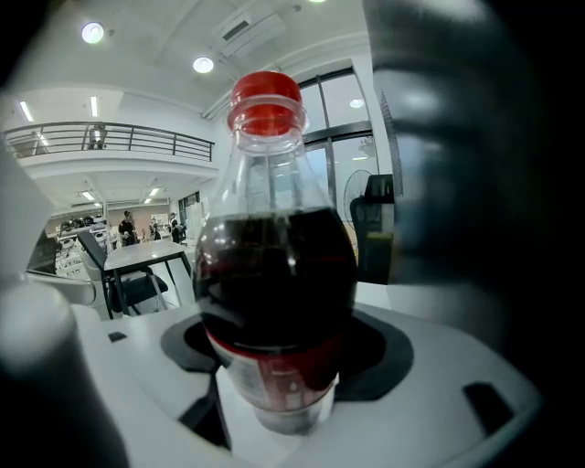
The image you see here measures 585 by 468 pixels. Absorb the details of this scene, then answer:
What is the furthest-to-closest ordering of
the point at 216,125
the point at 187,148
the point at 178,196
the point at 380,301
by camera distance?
the point at 178,196
the point at 216,125
the point at 187,148
the point at 380,301

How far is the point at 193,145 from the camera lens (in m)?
3.501

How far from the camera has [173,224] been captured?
453.1 centimetres

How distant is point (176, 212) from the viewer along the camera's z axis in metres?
5.226

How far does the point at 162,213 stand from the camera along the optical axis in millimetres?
4626

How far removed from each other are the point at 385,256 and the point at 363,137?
2874 millimetres

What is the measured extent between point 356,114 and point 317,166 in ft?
4.817

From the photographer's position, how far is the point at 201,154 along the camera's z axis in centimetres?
377.2

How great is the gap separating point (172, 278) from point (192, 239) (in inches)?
145.53

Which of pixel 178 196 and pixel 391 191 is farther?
pixel 178 196

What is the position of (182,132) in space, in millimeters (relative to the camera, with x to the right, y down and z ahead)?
(-3167, -3123, 3100)

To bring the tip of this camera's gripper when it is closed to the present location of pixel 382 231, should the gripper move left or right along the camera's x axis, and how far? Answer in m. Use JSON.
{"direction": "right", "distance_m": 0.576}

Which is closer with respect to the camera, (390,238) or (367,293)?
(367,293)

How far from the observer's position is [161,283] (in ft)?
2.932

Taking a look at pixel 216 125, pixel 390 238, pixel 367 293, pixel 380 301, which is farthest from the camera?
pixel 216 125

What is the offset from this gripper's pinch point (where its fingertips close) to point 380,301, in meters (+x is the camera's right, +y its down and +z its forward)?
(0.223, 0.101, 0.152)

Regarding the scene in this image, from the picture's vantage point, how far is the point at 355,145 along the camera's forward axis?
8.025 feet

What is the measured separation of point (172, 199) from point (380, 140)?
24.259 ft

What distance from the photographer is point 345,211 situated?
108.67 inches

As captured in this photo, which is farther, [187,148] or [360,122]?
[187,148]

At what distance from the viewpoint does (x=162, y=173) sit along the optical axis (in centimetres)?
291.9

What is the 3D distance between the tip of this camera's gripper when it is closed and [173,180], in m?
5.498

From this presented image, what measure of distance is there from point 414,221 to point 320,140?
11.212ft

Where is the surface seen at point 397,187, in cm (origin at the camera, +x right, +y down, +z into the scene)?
(20.0, -8.1, 20.1)

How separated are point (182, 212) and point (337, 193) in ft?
20.336

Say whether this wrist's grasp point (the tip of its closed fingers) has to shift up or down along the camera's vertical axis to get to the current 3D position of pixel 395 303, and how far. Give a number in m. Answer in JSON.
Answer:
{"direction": "down", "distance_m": 0.072}

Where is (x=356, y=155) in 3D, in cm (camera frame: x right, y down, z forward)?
(147.8, -161.8, 248.6)
